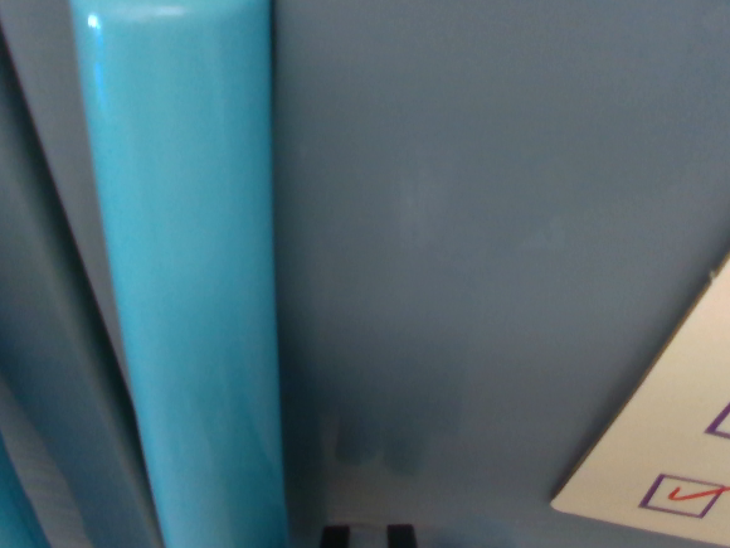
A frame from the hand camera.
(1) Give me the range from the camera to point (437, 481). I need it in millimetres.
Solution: 151mm
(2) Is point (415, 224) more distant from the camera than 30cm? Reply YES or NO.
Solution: NO
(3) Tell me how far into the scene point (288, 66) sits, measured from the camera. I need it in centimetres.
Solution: 9.7cm
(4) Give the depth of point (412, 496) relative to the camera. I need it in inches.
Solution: 6.1in
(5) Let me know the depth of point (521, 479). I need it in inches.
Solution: 5.9in
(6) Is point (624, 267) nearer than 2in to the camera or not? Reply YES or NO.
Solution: NO
